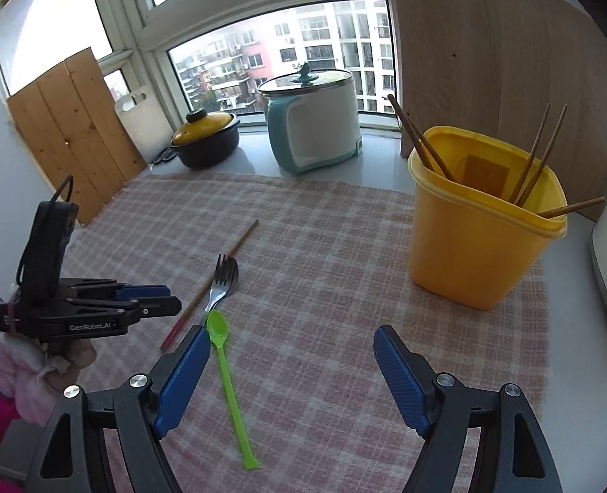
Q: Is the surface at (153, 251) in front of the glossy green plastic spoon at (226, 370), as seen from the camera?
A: No
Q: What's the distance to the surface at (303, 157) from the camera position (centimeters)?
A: 40.8 cm
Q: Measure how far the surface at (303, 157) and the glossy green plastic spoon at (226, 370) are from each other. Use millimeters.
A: 335 mm
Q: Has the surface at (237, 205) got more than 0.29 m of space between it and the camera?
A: Yes
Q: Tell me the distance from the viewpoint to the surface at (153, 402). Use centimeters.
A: 6.0 cm
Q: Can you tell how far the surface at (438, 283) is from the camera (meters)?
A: 0.232 m
